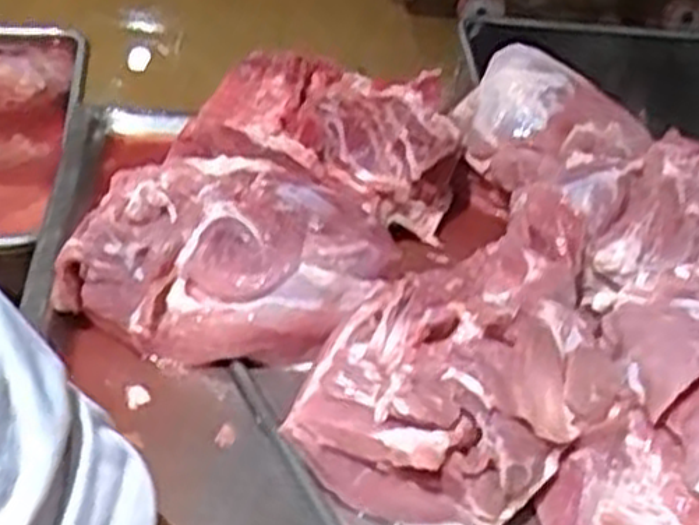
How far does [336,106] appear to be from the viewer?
97.3cm

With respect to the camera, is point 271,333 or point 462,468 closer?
point 462,468

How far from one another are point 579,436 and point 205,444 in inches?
10.69

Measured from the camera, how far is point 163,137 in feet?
3.48

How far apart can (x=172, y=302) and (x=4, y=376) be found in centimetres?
50.8

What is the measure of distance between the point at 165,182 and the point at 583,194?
13.69 inches

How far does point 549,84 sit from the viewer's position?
3.428 feet

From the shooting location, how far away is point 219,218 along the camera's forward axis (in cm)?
83.4

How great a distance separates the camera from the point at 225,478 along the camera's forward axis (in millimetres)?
749

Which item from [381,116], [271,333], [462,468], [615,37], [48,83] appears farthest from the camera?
[615,37]

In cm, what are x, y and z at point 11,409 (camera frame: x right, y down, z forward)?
(-10.1, 4.4, 30.2)

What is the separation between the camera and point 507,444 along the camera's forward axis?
2.322 feet

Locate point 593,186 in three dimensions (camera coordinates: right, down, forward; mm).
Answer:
(202, -63, 876)

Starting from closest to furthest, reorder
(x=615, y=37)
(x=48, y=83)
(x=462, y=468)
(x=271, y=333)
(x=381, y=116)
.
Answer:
(x=462, y=468) < (x=271, y=333) < (x=381, y=116) < (x=48, y=83) < (x=615, y=37)

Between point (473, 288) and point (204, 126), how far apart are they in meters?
0.32

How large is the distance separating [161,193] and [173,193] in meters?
0.01

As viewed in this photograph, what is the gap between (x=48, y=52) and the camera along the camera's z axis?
156.0 cm

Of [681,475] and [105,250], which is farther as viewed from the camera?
[105,250]

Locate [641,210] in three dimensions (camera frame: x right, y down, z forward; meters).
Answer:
(0.234, -0.042, 0.849)

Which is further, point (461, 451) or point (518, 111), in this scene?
point (518, 111)

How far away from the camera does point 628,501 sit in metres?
0.71

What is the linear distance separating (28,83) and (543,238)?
948 mm

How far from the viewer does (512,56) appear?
1.07 m
